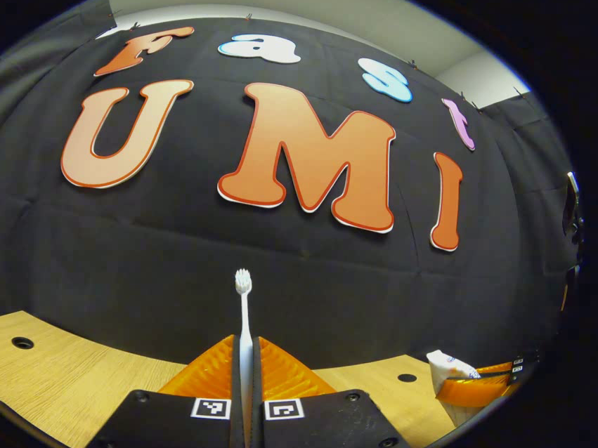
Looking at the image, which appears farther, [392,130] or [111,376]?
[392,130]

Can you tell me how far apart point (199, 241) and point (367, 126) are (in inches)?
19.68

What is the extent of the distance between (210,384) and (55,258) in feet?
1.811

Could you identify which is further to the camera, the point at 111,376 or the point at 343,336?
the point at 343,336

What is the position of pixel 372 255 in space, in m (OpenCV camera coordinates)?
(0.173, 0.080, 0.501)

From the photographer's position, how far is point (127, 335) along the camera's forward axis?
32.6 cm

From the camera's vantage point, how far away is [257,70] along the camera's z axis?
18.25 inches

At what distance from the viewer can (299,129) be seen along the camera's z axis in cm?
45.2

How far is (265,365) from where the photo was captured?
0.087 metres

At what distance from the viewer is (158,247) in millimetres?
364

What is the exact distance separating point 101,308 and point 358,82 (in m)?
0.941

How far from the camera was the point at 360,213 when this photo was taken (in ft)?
1.574

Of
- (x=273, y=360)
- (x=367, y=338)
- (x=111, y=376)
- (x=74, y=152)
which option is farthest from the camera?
(x=367, y=338)

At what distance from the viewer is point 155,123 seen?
0.368 meters

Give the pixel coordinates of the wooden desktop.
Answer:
[73, 380]

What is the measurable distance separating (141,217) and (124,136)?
0.728ft

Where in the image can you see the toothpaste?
(447, 365)

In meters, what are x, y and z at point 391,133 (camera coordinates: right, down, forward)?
(0.264, -0.271, 0.527)

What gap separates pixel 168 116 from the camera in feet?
1.246
